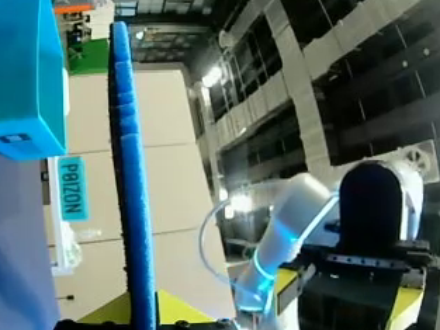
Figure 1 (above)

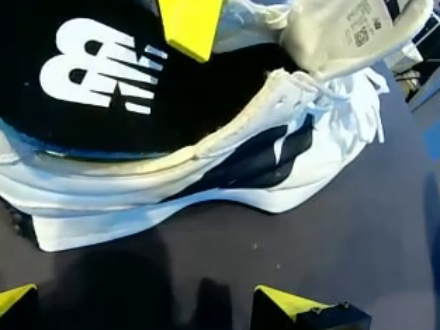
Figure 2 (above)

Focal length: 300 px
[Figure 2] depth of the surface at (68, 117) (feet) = 0.2
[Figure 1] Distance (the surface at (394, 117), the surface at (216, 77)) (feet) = 15.7
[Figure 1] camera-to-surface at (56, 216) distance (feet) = 5.0
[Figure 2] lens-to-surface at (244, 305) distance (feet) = 0.6
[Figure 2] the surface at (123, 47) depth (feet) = 0.3
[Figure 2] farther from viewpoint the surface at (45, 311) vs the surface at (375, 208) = surface at (375, 208)
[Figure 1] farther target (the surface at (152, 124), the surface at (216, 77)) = surface at (216, 77)
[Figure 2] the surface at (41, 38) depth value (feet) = 0.2
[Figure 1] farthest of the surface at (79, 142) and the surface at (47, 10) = surface at (79, 142)
